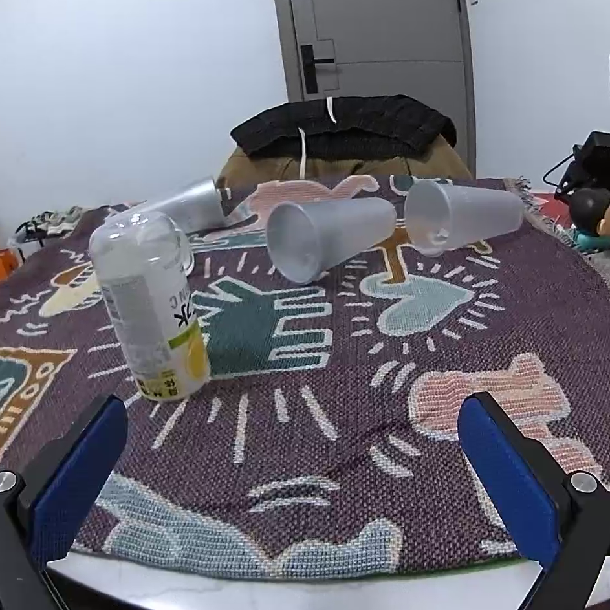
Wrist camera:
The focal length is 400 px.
**Question:** How far does the patterned blanket near (315, 460) lie from the point of view of this shot?
1) 0.22 m
2) 0.45 m
**Answer:** 1) 0.22 m

**Question:** How wide is the frosted cup near (311, 239) from the gripper's point of view?
1) 0.07 m
2) 0.13 m
**Answer:** 1) 0.07 m

**Question:** So how far is the patterned blanket near (315, 460) from the frosted cup near (311, 239)?
1) 0.22 m
2) 0.12 m
**Answer:** 1) 0.22 m

